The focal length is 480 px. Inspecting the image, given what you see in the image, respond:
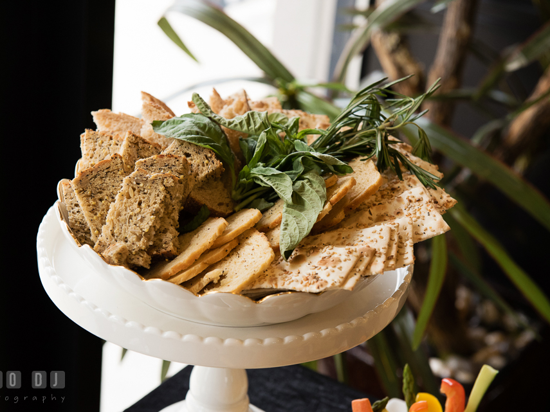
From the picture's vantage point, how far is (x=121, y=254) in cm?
43

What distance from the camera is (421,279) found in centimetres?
139

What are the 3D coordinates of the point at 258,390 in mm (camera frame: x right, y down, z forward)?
(-28, 324, 838)

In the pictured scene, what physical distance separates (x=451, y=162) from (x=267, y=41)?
2.91ft

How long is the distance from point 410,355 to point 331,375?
1.37 ft

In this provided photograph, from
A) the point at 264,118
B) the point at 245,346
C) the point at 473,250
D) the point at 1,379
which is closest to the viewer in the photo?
the point at 245,346

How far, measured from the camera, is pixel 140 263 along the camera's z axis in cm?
44

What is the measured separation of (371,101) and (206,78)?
1.29 metres

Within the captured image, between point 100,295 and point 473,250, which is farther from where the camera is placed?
point 473,250

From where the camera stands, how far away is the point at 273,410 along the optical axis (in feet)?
2.59

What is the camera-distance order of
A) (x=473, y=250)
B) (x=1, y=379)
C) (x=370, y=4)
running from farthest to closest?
(x=370, y=4)
(x=473, y=250)
(x=1, y=379)

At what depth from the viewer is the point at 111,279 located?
45cm

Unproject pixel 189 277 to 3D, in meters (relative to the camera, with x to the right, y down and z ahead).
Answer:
(-0.08, 0.07, 0.43)

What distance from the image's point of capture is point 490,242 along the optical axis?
975 millimetres

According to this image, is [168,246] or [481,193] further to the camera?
[481,193]

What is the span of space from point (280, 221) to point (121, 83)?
3.47 ft

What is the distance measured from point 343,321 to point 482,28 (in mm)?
1591

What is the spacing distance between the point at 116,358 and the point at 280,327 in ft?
4.03

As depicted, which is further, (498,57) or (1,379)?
(498,57)

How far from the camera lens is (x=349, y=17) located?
79.3 inches

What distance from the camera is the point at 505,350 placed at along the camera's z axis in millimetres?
1578

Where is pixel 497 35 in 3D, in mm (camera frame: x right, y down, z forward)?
(778, -598, 1680)

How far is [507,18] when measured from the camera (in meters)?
1.63
